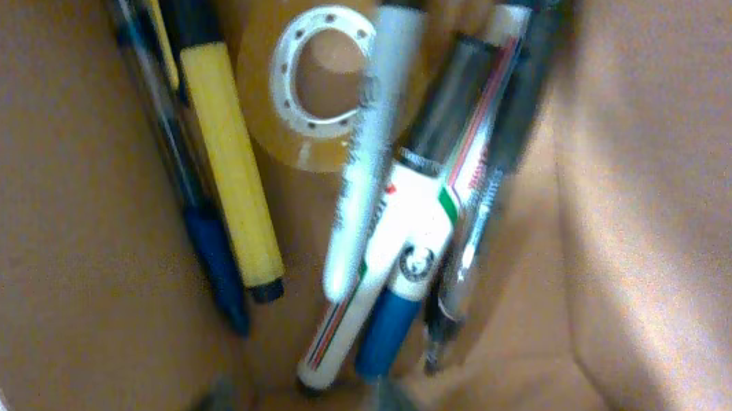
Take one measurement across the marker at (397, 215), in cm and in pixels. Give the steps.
Real size ≈ 13.2 cm
Endpoints: (316, 389), (478, 42)
Size in the image = √((478 − 316)² + (389 − 42)²) = 383 px
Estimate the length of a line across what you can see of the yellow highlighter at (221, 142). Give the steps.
Real size ≈ 1.3 cm
Endpoints: (206, 147), (247, 135)
Size in the image = √((247 − 206)² + (147 − 135)²) = 43 px
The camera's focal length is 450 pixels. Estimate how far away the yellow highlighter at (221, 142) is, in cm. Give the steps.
Depth = focal length × real size ÷ size in the image = 450 × 1.3 ÷ 43 = 13.6 cm
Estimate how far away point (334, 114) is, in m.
0.146
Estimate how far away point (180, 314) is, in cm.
14.3
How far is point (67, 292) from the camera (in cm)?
9.8
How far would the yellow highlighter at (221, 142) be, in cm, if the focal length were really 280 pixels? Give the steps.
Depth = focal length × real size ÷ size in the image = 280 × 1.3 ÷ 43 = 8.5 cm
